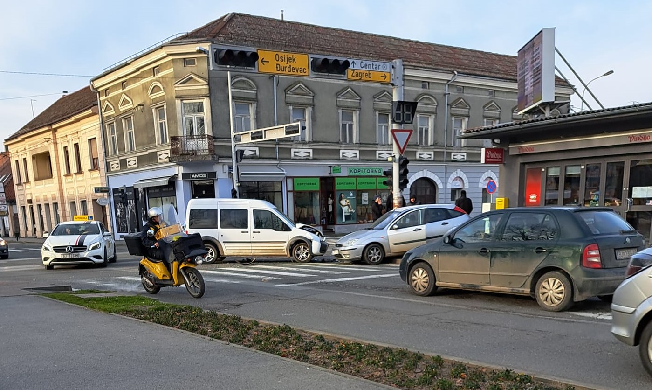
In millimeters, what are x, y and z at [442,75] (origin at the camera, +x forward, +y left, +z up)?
(27812, -7645, 7812)

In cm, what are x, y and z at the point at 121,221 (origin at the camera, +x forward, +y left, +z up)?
(2650, 1271, -167)

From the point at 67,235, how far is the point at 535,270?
1411cm

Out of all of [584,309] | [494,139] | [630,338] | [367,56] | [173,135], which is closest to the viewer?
[630,338]

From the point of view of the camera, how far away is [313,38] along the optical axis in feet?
86.1

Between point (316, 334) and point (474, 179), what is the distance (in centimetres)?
2712

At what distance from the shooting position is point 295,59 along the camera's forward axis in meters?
11.8

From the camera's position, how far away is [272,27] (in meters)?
25.5

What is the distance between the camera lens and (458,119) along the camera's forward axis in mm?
29109

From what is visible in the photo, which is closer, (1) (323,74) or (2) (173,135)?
(1) (323,74)

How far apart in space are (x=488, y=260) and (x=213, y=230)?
367 inches

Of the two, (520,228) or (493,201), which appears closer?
(520,228)

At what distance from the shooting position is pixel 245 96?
22.7 m

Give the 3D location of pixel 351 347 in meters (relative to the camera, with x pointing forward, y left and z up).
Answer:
(4.67, -0.28, -1.67)

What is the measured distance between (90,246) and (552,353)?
1368 cm

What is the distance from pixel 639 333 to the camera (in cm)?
385

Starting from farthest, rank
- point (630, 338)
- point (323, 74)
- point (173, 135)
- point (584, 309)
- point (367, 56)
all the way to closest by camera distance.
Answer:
point (367, 56) > point (173, 135) > point (323, 74) > point (584, 309) > point (630, 338)

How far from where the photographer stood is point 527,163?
14.5 m

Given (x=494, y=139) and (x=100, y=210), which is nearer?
(x=494, y=139)

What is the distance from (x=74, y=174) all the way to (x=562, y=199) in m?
31.8

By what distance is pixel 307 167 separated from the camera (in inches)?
962

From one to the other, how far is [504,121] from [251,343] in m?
29.9

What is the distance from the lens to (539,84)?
15.1 metres
